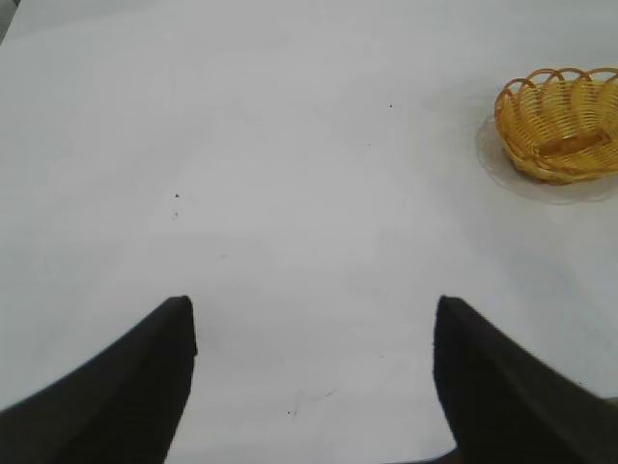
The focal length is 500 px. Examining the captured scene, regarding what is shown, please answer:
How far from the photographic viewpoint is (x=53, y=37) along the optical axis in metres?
0.547

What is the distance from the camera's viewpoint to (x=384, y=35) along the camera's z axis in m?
0.564

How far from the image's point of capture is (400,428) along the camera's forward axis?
12.81 inches

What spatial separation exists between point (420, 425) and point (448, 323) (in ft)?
0.790

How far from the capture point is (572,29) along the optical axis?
22.67 inches

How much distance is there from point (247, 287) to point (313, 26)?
33.5cm

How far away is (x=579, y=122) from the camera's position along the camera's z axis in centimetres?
45.5

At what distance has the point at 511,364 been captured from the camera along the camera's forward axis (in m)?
0.092

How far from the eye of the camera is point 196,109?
19.25 inches

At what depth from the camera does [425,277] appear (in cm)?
38.8

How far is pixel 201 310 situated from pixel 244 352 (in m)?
0.047

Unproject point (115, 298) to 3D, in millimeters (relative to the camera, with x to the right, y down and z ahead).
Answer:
(-148, 59, 372)

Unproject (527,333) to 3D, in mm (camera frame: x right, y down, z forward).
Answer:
(154, 83, 364)

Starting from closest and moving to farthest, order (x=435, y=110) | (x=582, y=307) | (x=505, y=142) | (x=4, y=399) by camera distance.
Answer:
(x=4, y=399), (x=582, y=307), (x=505, y=142), (x=435, y=110)

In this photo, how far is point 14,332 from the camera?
356 millimetres

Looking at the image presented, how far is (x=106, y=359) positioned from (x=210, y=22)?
0.548 metres

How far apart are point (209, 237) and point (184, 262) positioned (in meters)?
0.028

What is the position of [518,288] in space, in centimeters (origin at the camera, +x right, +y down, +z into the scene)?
(15.6, 5.3, 38.5)

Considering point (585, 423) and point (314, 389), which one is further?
point (314, 389)

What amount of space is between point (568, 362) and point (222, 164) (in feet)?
1.035

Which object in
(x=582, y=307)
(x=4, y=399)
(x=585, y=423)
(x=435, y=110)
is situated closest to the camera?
(x=585, y=423)

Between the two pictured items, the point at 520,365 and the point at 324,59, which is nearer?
the point at 520,365

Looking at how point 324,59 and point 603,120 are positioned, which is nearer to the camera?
point 603,120
